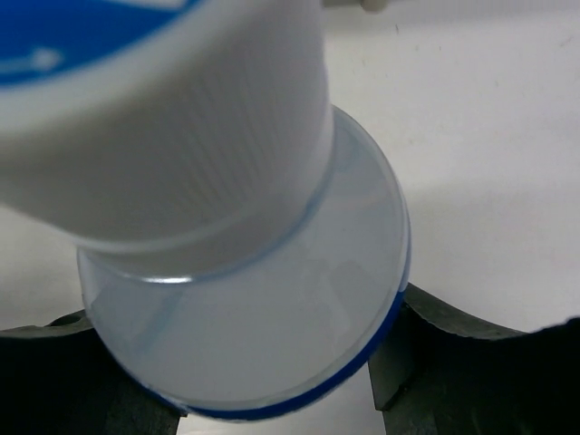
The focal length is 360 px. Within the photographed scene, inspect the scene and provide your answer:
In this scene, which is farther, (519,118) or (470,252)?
(519,118)

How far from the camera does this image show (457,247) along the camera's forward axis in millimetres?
254

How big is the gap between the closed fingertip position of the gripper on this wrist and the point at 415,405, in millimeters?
90

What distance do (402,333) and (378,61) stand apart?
302 mm

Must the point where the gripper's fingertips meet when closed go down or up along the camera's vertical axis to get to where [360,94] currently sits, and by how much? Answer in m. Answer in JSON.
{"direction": "up", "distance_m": 0.122}

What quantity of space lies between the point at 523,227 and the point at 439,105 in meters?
0.118

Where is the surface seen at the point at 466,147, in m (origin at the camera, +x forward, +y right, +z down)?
(0.282, 0.134, -0.055)

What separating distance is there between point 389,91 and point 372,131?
4.4cm

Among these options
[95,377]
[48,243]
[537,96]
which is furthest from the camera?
[537,96]

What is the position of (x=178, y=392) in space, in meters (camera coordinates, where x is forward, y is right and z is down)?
(0.078, -0.026, 0.039)

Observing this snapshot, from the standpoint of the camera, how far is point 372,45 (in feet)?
1.063

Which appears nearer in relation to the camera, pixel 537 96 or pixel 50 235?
pixel 50 235

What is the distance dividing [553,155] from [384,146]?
5.15 inches

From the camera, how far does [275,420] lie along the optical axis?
0.220 meters

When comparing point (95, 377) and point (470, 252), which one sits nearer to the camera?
point (95, 377)

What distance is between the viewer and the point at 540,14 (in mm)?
327

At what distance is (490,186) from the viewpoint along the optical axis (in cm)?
26.9

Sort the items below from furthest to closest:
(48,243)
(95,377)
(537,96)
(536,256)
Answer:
(537,96)
(48,243)
(536,256)
(95,377)

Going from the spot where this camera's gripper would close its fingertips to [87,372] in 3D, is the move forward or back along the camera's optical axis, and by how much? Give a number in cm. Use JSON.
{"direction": "back", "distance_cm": 9.4}

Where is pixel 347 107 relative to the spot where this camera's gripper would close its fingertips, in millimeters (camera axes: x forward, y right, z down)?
(152, 48, -110)

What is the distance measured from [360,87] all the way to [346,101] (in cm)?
1.9

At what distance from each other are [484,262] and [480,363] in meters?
0.233

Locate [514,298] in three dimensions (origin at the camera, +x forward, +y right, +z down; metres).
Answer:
(0.240, 0.147, 0.056)

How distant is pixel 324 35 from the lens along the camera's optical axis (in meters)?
0.330

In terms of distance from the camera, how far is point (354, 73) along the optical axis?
314 mm

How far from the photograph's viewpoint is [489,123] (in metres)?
0.289

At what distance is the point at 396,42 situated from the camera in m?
0.324
